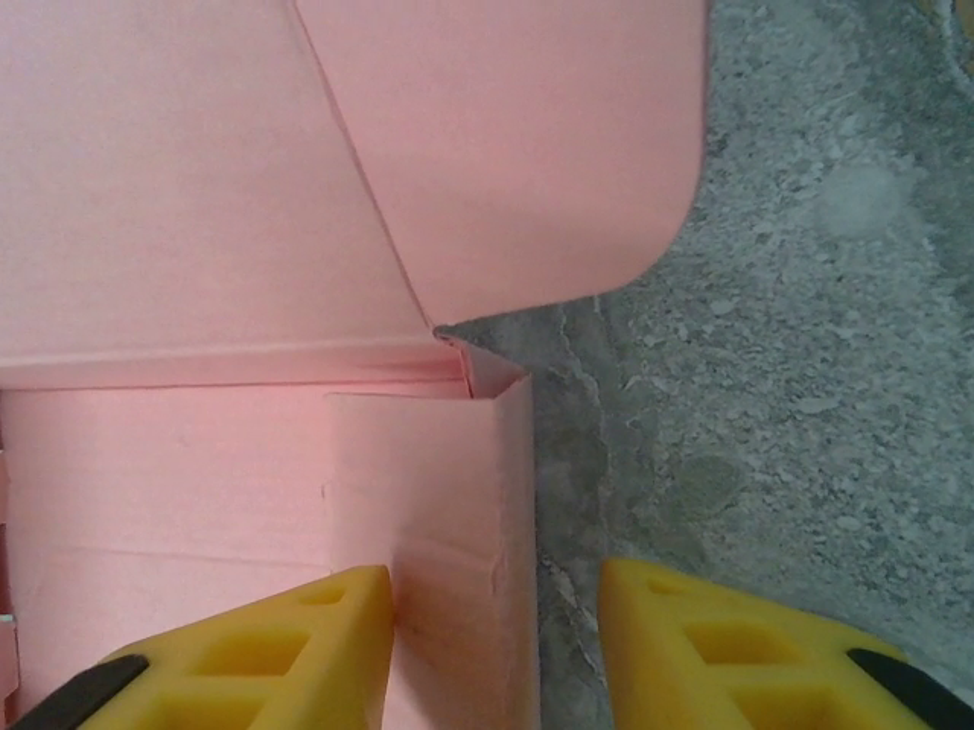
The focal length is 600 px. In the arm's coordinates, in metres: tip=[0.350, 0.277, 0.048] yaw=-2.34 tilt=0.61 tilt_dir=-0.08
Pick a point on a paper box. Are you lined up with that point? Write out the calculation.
Paper box: at (296, 300)
Spot straight below the gripper: (495, 590)
Gap right in the picture ≈ -0.016 m
Gap up in the picture ≈ 0.044 m
Picture right, in the arm's axes = (cos(yaw), sin(yaw)) = (cos(-2.34), sin(-2.34)) = (-0.696, -0.718)
Picture up, in the arm's axes = (-sin(yaw), cos(yaw)) = (0.718, -0.696)
Move = gap right × picture right + gap up × picture up = -0.016 × (-0.696, -0.718) + 0.044 × (0.718, -0.696) = (0.043, -0.019) m
Target = tip + move = (0.350, 0.277) + (0.043, -0.019) = (0.393, 0.258) m
Length of the move = √(0.043² + (-0.019)²) = 0.047 m
Lined up (within 0.02 m)? 0.047 ≥ 0.02, so no
